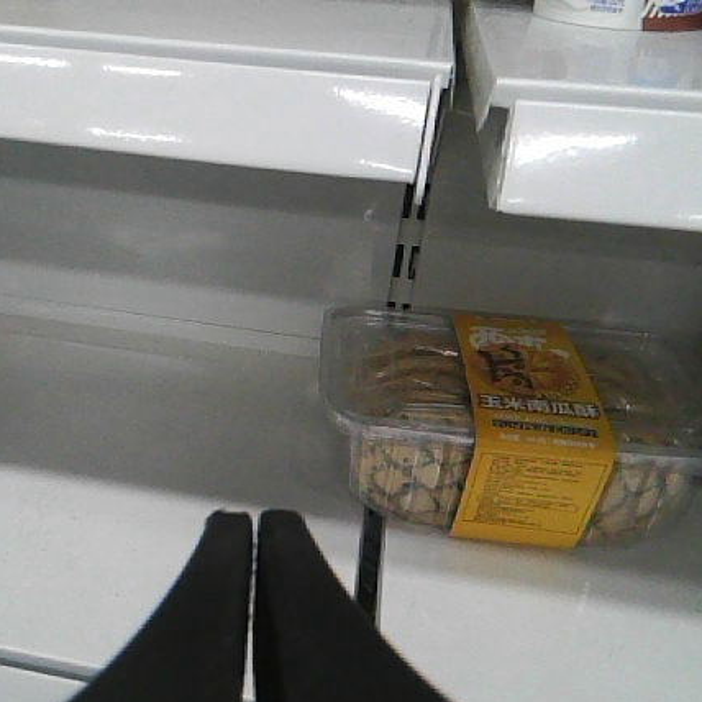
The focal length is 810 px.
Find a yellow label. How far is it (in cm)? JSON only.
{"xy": [543, 458], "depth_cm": 43.7}
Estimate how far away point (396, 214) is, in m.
0.612
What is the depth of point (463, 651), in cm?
42.7
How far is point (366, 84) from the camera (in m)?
0.235
